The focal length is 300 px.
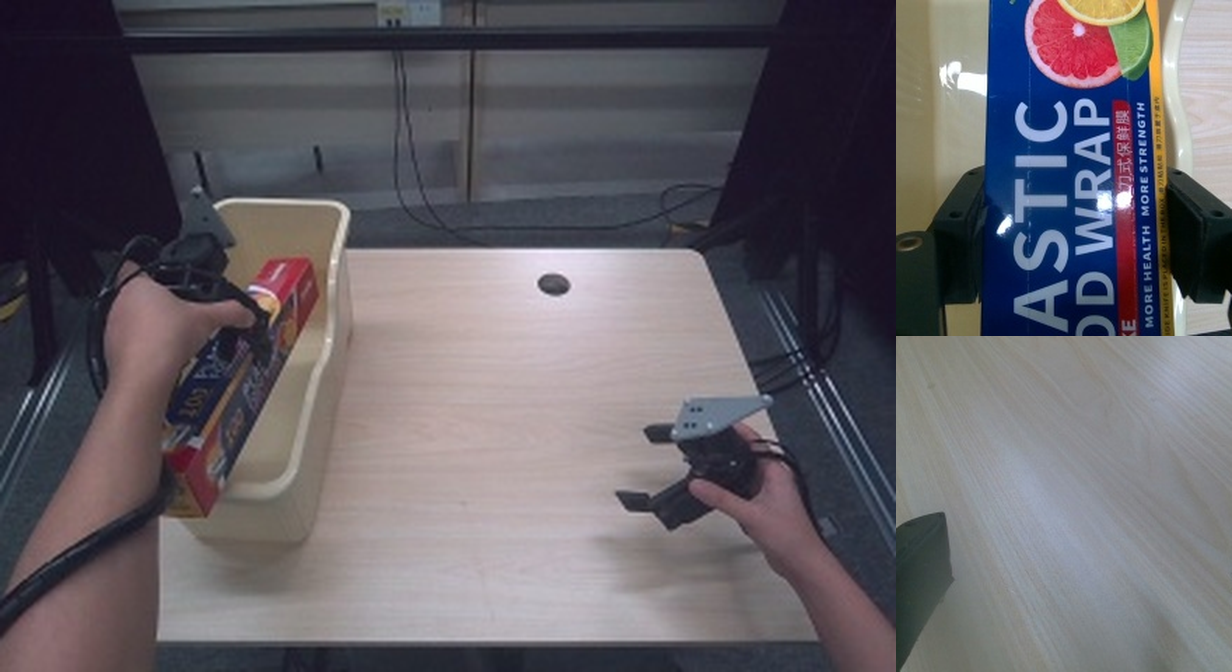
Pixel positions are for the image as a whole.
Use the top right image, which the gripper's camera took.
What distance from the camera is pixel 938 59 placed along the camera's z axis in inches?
10.32

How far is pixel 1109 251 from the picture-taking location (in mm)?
85

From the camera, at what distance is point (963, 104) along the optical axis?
0.271 metres

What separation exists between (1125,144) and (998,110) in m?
0.038

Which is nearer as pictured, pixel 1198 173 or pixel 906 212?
pixel 906 212

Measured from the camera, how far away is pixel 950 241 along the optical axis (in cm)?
7.0

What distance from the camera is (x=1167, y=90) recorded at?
6.25 inches

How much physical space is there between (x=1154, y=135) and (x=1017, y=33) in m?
0.051

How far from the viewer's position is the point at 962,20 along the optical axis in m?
0.265

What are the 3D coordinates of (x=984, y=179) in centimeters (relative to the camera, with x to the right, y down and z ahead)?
(-2.3, 0.3, 8.5)

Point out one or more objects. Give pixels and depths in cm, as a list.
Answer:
- plastic wrap box (1070,174): 8.7 cm

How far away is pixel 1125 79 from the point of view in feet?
0.305

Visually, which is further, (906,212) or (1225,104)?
(1225,104)

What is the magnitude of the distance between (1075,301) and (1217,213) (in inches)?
1.69

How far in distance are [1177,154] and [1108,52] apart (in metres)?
0.075

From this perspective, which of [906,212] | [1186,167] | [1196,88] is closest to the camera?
[1186,167]

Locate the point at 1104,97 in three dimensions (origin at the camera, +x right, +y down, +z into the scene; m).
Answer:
(0.012, -0.021, 0.092)

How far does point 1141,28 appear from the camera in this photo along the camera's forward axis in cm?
9.6
